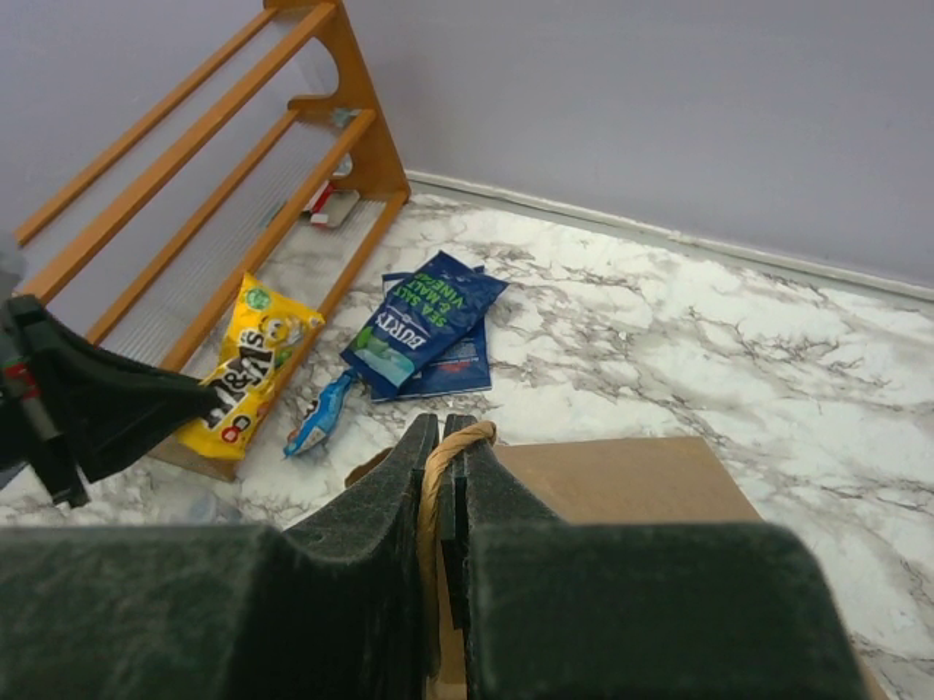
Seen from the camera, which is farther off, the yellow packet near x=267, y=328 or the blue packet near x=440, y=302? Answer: blue packet
